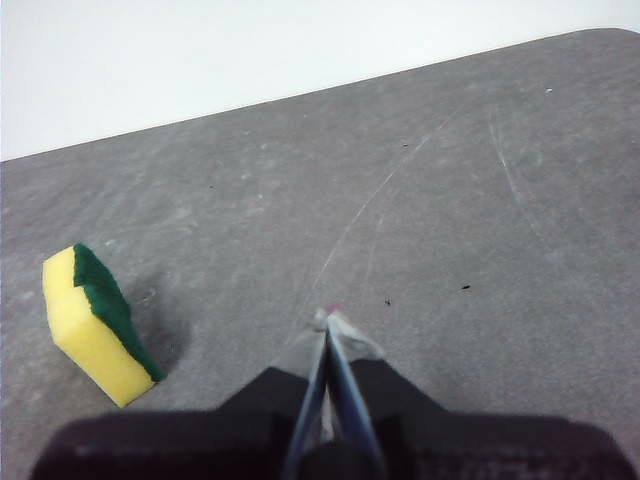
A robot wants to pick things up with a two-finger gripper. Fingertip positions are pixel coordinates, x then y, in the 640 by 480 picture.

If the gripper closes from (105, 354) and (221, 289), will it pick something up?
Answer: No

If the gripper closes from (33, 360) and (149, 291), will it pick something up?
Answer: Yes

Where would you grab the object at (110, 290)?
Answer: [[49, 339], [132, 297]]

